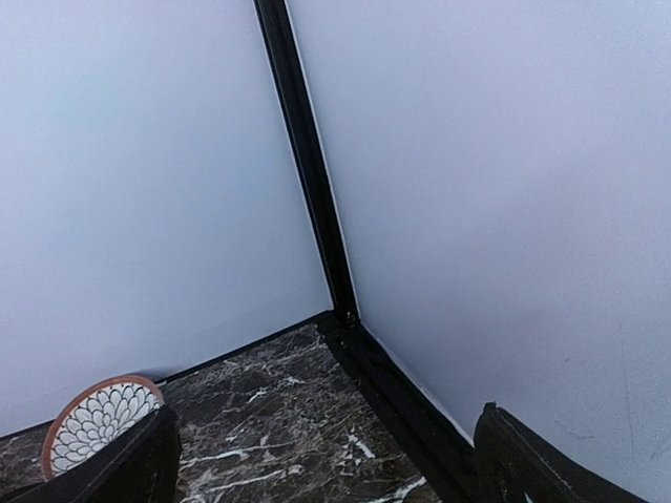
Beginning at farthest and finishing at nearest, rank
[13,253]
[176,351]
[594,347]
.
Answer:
[176,351]
[13,253]
[594,347]

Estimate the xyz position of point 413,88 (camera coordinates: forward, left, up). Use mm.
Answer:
(234, -56, 115)

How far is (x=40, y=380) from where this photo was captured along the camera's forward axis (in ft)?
1.319

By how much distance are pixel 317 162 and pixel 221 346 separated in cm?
30.8

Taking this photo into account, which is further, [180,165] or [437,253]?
[180,165]

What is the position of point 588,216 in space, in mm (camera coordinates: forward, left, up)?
(147, -125, 17)

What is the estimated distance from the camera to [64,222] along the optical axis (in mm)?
363

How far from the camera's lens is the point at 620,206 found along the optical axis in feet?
0.418

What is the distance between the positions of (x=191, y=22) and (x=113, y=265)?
32.2 centimetres

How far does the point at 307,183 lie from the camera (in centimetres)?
45.8

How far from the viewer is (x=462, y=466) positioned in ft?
0.977

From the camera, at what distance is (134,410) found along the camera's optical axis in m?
0.409

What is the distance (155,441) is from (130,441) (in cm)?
1.1

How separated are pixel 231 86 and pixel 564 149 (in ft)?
1.245

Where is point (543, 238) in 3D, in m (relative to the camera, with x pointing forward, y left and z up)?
(0.181, -0.118, 0.007)

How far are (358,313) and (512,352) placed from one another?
329mm

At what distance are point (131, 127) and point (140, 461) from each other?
0.406 m

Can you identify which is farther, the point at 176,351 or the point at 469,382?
the point at 176,351

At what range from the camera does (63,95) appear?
0.311m

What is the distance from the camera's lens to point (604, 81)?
0.110 meters

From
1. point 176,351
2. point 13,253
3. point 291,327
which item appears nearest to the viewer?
point 13,253

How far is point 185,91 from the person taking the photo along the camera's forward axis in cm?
37.7

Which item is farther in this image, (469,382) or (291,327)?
(291,327)
